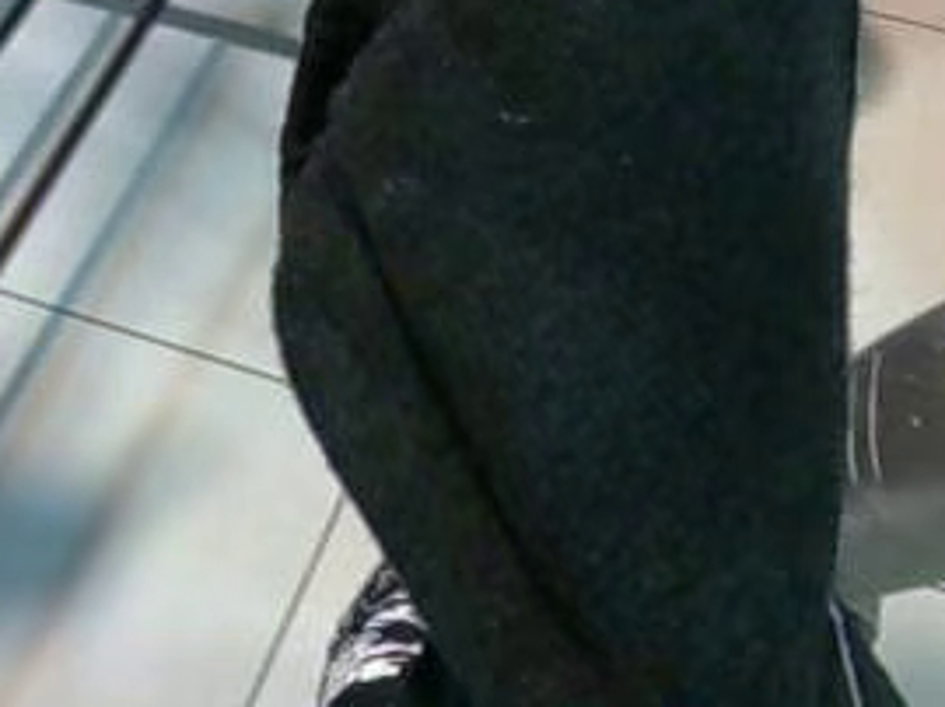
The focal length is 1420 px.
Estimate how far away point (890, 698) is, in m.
0.078
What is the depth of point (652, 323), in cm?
6.8
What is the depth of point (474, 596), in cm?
7.0
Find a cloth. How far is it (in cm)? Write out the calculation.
Position in the image: (558, 267)
Opposite edges: (282, 338), (842, 356)
Size in pixels = sqrt((842 - 282)**2 + (356 - 338)**2) = 560 px
True size ~ 2.9 cm
Depth = focal length * true size / size in pixels = 1420 * 2.9 / 560 = 7.4 cm
